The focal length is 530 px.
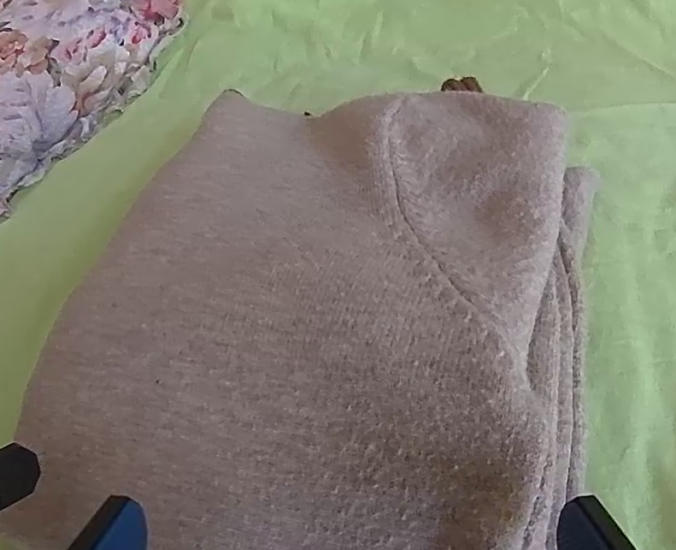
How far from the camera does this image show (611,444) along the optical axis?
164 mm

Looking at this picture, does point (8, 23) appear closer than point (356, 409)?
No

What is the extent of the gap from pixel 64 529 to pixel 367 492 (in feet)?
0.35

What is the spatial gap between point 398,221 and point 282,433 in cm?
9.3

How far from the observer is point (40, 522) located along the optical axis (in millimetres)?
152

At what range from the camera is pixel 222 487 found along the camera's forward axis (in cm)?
14.3

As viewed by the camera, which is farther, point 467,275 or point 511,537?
point 467,275

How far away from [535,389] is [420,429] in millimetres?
43

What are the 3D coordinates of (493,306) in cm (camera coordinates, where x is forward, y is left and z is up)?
(15.7, -4.7, -0.9)

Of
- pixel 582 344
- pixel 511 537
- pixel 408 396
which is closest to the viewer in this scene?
pixel 511 537

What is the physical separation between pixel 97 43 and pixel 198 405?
1.802ft

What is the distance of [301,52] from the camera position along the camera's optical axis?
1.516ft

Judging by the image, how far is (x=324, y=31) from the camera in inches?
18.34

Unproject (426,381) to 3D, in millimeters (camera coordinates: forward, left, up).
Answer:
(144, -24, -29)

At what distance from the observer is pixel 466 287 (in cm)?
16.5

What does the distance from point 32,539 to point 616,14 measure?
492 mm

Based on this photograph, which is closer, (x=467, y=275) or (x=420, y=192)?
(x=467, y=275)

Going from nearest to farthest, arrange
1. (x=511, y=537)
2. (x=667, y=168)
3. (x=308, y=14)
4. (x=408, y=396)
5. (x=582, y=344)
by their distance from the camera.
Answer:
(x=511, y=537) → (x=408, y=396) → (x=582, y=344) → (x=667, y=168) → (x=308, y=14)

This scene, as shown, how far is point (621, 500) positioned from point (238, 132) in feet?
0.84

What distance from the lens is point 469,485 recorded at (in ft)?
0.41

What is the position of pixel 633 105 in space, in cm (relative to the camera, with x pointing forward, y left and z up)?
(29.8, -18.9, 11.8)

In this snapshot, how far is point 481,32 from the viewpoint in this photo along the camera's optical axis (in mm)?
393

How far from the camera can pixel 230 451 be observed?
0.489ft
